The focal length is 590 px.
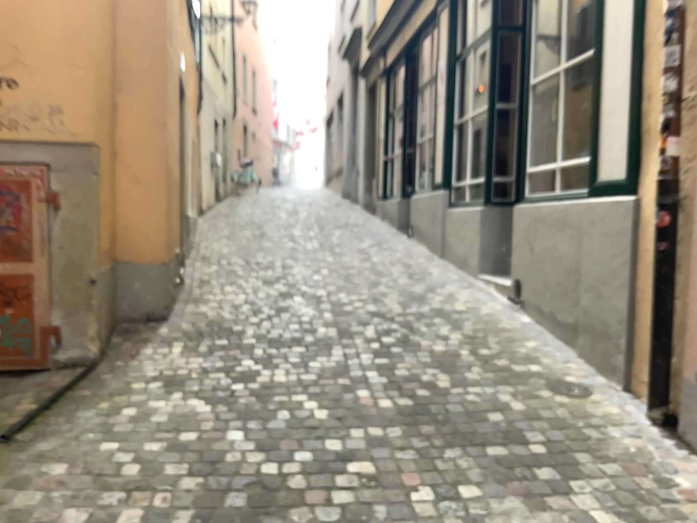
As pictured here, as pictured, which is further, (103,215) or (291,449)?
(103,215)

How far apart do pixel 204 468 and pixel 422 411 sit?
1.21 metres

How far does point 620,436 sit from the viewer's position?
2.98 meters

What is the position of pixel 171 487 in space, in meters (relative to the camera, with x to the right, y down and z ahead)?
(-0.69, 0.91, 2.38)

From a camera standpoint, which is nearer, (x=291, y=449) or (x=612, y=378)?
(x=291, y=449)

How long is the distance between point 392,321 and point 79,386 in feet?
7.65

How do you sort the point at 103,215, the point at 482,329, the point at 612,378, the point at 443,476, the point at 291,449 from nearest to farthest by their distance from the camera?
the point at 443,476 → the point at 291,449 → the point at 612,378 → the point at 103,215 → the point at 482,329

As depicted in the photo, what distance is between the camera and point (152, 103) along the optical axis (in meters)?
4.53

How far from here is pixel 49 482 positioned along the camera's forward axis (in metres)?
2.34

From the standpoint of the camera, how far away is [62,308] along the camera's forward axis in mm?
3738

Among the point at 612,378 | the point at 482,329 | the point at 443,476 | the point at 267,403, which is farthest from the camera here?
the point at 482,329

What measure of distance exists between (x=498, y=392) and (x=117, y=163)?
319cm

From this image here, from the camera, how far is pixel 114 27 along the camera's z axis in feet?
14.5

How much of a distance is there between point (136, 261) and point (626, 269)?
137 inches

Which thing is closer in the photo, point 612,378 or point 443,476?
point 443,476

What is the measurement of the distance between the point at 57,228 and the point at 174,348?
108 cm

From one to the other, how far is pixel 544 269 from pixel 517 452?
215 cm

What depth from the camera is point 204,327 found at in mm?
4535

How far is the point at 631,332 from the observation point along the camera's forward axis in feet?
11.4

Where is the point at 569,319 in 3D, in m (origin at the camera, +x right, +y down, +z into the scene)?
(1.60, 0.40, 4.17)

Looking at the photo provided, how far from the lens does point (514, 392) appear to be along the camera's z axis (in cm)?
344

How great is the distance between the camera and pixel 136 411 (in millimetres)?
3037

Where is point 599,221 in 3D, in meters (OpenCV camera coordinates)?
(1.63, -0.26, 3.75)
